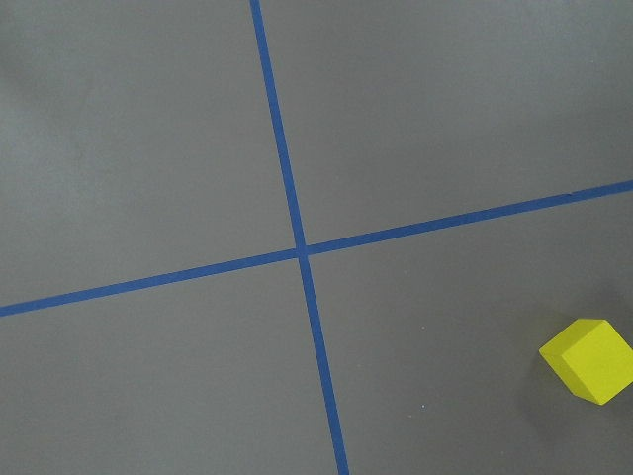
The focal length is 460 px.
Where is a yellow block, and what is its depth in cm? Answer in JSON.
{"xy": [586, 359], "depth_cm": 37.7}
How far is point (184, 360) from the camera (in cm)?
44.9
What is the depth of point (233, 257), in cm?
45.9
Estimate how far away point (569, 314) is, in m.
0.433
